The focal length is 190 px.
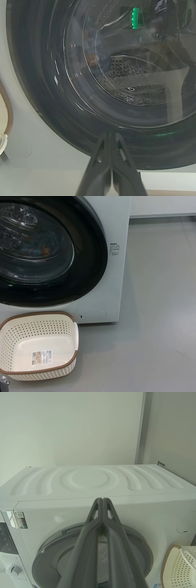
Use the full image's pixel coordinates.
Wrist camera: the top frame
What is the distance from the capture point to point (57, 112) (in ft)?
1.285

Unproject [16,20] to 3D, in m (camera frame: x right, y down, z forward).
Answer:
(-0.132, -0.126, 0.318)

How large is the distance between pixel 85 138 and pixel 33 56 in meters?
0.197

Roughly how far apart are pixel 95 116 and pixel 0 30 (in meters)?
0.250

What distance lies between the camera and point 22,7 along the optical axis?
1.017 ft

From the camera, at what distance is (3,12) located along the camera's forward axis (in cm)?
35.8

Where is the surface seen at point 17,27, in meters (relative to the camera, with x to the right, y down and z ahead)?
(-0.133, -0.116, 0.324)

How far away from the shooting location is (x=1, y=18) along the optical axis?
36.4 centimetres

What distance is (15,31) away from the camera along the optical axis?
326mm

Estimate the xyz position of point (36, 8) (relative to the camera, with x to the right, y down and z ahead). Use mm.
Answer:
(-99, -143, 314)

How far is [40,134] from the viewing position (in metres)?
0.482

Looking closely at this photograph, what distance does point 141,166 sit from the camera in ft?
1.248

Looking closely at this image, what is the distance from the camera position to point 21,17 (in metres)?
0.317

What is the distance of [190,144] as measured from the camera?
1.140 ft
